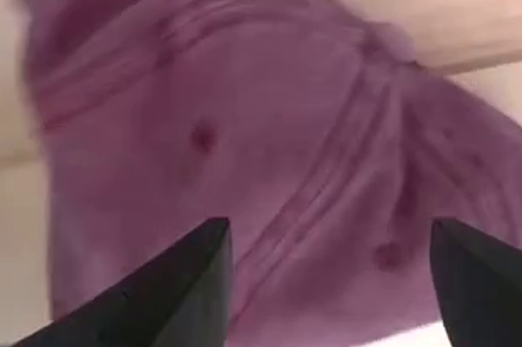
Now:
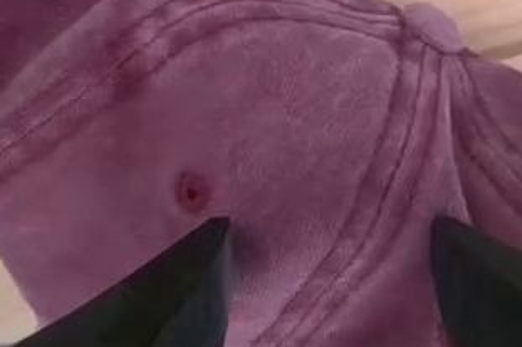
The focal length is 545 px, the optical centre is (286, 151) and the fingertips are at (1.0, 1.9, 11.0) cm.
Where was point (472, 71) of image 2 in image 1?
[419, 77]
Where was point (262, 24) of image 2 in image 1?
[267, 23]
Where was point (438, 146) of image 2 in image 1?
[386, 124]
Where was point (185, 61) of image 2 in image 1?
[208, 43]
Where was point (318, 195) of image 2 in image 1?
[292, 148]
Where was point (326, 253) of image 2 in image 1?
[294, 193]
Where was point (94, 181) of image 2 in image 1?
[134, 123]
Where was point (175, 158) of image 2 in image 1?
[193, 112]
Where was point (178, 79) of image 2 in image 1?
[202, 56]
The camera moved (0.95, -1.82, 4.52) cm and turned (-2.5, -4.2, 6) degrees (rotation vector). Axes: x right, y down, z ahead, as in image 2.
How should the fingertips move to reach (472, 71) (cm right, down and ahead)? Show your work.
In image 1: (419, 77)
Lens distortion: small
With the camera's turn undone = (419, 77) rotated by (2.5, 4.2, -6) degrees = (453, 35)
Shift in y = 35 − 71 = -36 px
Pixels from centre = 35 − 151 = -116 px
Depth = (focal length × move down − pixels from centre × move ahead) / shift = (545 × (-1.82) − (-116) × 4.52) / (-36) = (-991.9 − (-524.32)) / (-36) = -467.58 / (-36) = 13.0 cm
Right of the camera = (x − centre x) × depth / focal length = (472 − 286) × 13.0 / 545 = 4.4 cm
Down from the camera = (y − centre y) × depth / focal length = (71 − 151) × 13.0 / 545 = -1.9 cm
Offset = (right, down, depth) − fingertips = (4.4, -1.9, 13.0) − (1.0, 1.9, 11.0) = (3.4, -3.8, 2.0) cm
Between the fingers? no
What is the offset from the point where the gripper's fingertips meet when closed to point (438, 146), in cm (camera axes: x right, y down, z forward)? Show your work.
In image 1: (386, 124)
Lens distortion: small
With the camera's turn undone = (386, 124) rotated by (2.5, 4.2, -6) degrees = (424, 87)
Shift in y = 87 − 146 = -59 px
Pixels from centre = 87 − 151 = -64 px
Depth = (focal length × move down − pixels from centre × move ahead) / shift = (545 × (-1.82) − (-64) × 4.52) / (-59) = (-991.9 − (-289.28)) / (-59) = -702.62 / (-59) = 11.9 cm
Right of the camera = (x − centre x) × depth / focal length = (438 − 286) × 11.9 / 545 = 3.3 cm
Down from the camera = (y − centre y) × depth / focal length = (146 − 151) × 11.9 / 545 = -0.1 cm
Offset = (right, down, depth) − fingertips = (3.3, -0.1, 11.9) − (1.0, 1.9, 11.0) = (2.3, -2.0, 0.9) cm
Between the fingers? no
